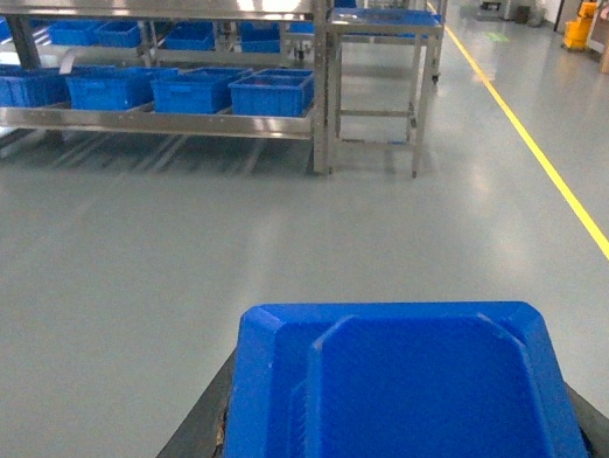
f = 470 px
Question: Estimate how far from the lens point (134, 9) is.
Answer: Approx. 213.0 cm.

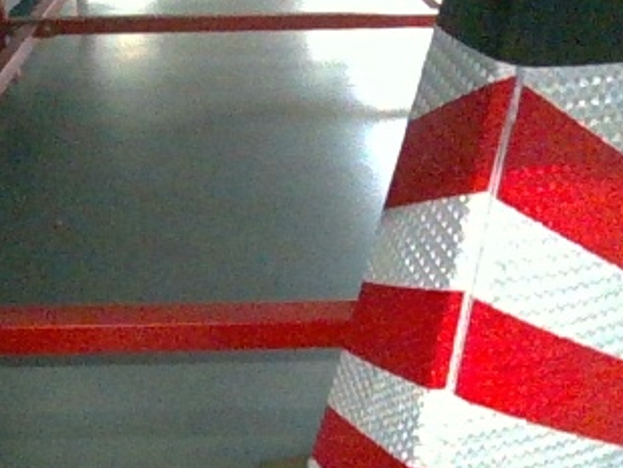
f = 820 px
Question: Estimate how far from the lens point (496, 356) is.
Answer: Approx. 52.5 cm.

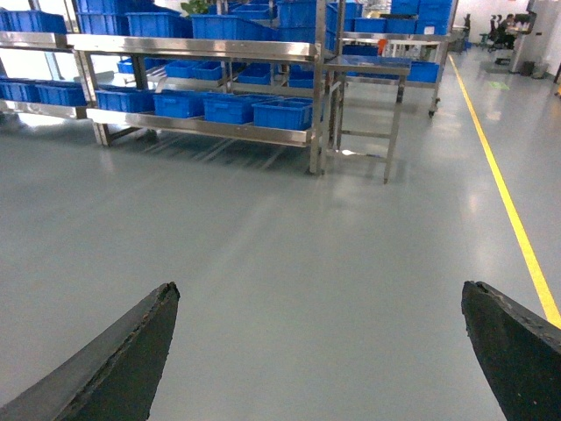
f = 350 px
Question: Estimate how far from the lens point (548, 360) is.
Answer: Approx. 7.2 cm.

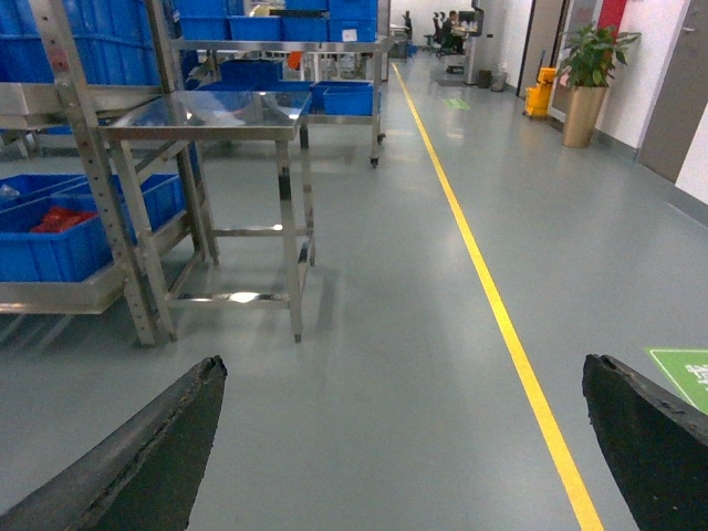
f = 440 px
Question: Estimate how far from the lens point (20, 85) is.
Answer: Approx. 102.1 cm.

